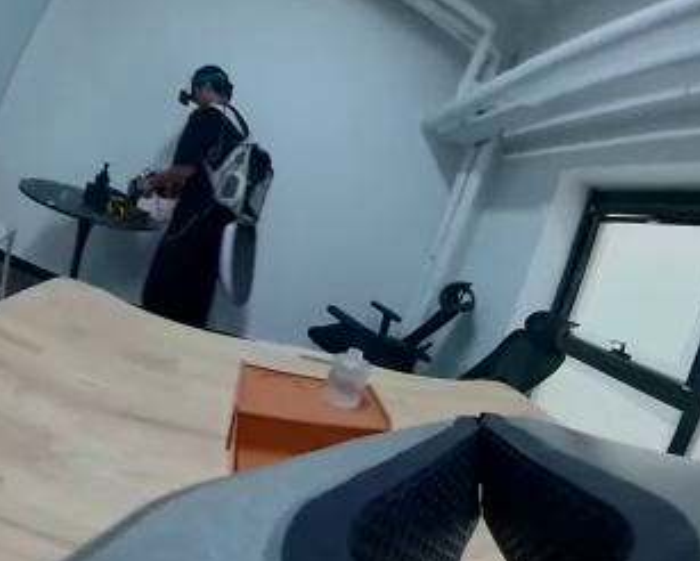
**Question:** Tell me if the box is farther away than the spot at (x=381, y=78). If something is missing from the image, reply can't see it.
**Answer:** nope

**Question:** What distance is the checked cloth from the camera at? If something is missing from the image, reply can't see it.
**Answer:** can't see it

